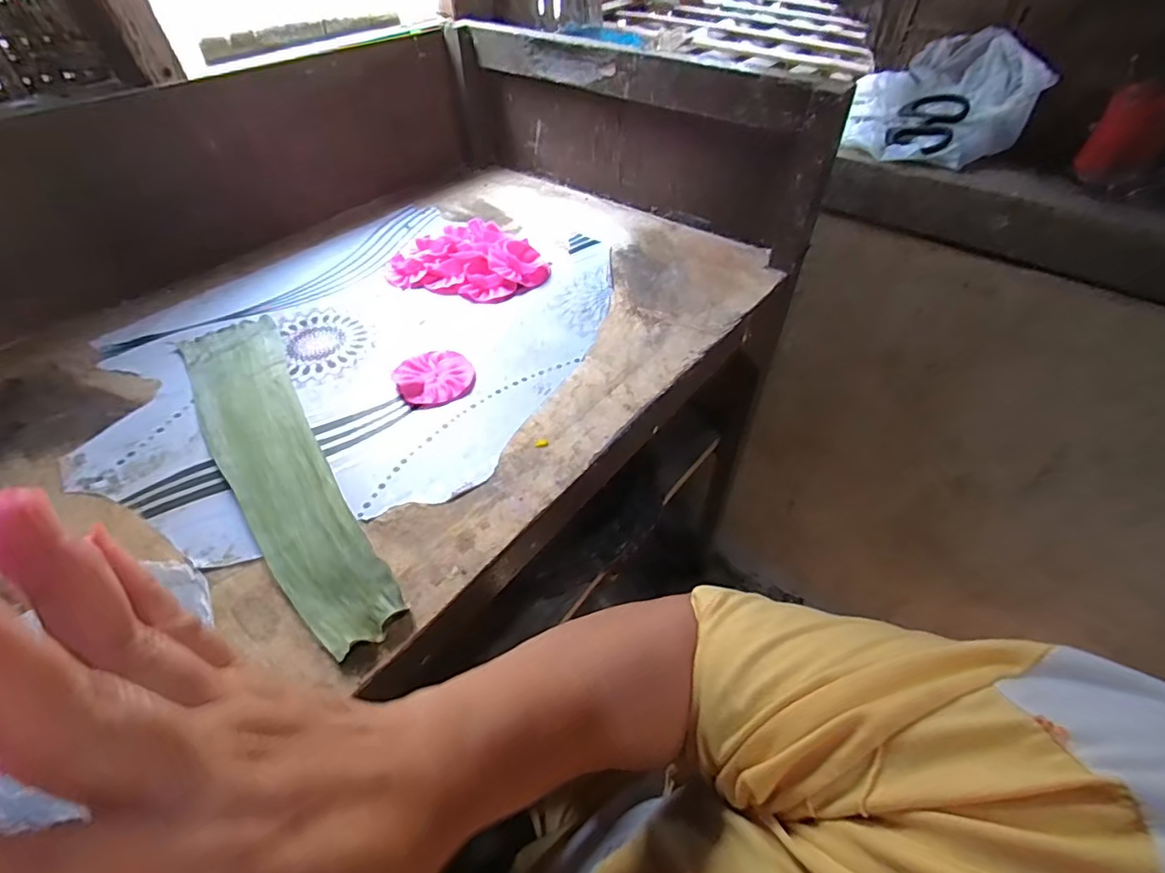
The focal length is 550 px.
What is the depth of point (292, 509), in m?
0.438
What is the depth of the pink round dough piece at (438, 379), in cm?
50.9
